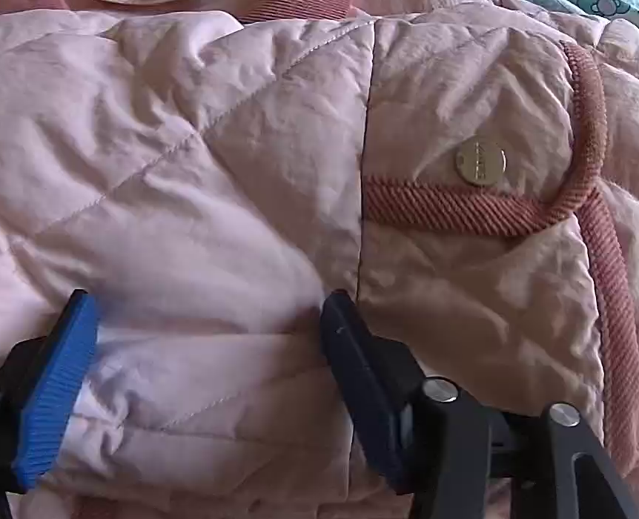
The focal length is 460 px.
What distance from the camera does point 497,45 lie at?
0.393 ft

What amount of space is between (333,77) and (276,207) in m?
0.041

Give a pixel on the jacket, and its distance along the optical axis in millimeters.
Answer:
(154, 176), 105 millimeters

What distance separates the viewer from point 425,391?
0.077 meters

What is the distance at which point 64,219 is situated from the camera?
9.7cm

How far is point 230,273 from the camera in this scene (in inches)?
4.04

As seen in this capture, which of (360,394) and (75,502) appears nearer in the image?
(360,394)

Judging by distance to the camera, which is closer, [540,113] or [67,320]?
[67,320]

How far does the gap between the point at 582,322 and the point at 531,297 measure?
0.047 ft

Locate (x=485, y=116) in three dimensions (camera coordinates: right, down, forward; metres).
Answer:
(0.046, -0.036, 0.112)

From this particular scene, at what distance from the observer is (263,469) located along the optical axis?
92 millimetres

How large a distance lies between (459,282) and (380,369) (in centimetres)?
3.3

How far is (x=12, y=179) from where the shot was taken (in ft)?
0.318

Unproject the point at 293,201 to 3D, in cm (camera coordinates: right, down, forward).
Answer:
(-0.6, -1.4, 11.1)

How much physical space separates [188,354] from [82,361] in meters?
0.023

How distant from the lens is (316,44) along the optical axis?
12.2 centimetres

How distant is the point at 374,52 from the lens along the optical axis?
0.123 metres

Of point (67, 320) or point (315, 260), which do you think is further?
point (315, 260)
